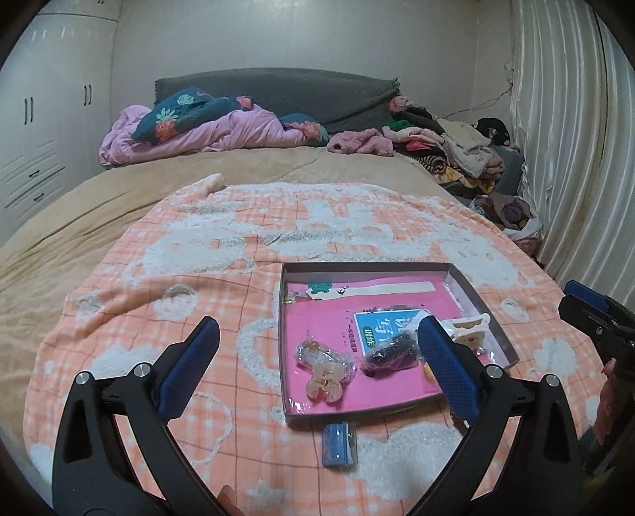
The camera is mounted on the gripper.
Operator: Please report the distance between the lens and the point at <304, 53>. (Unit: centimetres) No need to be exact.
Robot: 160 cm
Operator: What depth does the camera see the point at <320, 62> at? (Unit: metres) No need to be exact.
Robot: 1.65 m
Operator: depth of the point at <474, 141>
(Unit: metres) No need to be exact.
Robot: 1.41 m
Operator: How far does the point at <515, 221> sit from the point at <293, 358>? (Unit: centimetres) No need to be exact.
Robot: 162 cm
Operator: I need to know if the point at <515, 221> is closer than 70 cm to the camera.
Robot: no
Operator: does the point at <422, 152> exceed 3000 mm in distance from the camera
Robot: no
